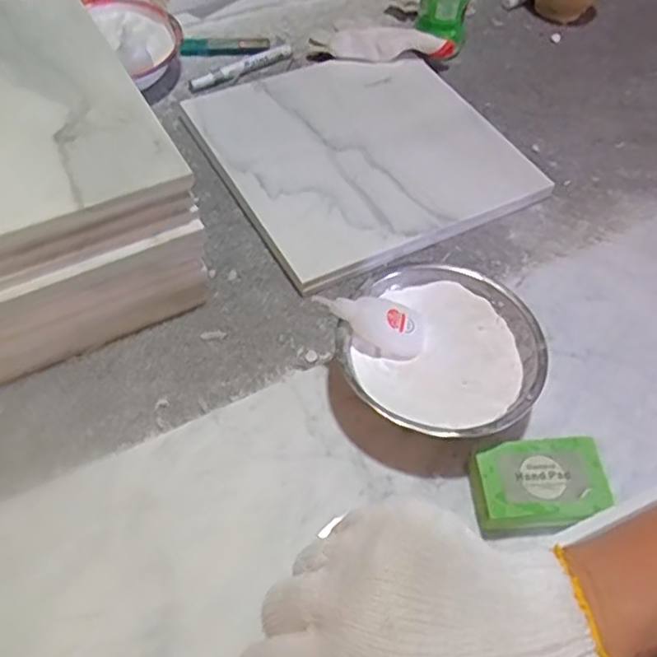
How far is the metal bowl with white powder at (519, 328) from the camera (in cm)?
54.3
